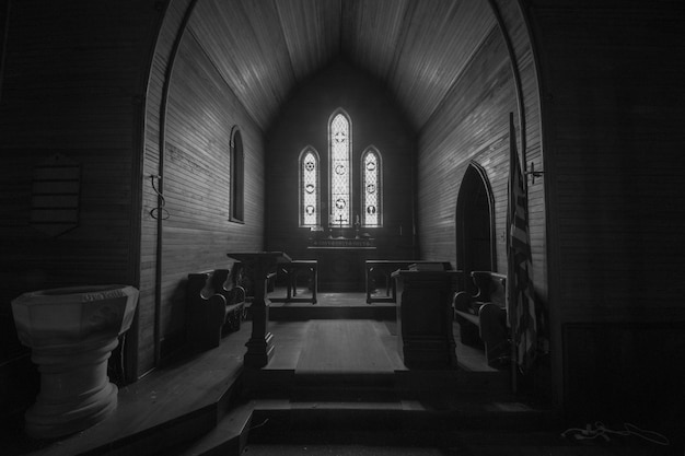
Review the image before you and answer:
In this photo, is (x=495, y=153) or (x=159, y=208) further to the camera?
(x=495, y=153)

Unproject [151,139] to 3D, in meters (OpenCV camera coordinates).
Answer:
(-2.07, -0.96, 3.05)

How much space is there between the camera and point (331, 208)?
7.89 metres

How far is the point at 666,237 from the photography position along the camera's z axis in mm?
2629

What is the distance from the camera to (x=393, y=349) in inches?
134

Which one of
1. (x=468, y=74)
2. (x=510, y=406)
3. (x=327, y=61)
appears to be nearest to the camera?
(x=510, y=406)

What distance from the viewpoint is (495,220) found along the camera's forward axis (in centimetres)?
374

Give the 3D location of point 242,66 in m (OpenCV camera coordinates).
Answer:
(-1.86, -3.01, 5.22)

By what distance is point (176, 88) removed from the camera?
11.9ft

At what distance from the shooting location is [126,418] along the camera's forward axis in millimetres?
2178

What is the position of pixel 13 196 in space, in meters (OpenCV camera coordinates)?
(-3.40, -0.33, 2.90)

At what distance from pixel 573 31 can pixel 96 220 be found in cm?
516

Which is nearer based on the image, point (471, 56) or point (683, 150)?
point (683, 150)

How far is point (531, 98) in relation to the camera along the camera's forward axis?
2.88 meters

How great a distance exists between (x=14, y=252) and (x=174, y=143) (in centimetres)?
192

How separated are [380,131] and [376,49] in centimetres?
199

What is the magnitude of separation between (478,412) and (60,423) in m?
3.23

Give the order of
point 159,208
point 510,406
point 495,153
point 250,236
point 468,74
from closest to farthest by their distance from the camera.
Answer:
point 510,406, point 159,208, point 495,153, point 468,74, point 250,236

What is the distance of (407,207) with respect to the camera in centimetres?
776

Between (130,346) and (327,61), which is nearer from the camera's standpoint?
(130,346)

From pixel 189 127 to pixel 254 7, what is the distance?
2449mm

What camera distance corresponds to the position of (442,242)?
563cm

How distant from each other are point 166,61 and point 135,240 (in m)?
2.06
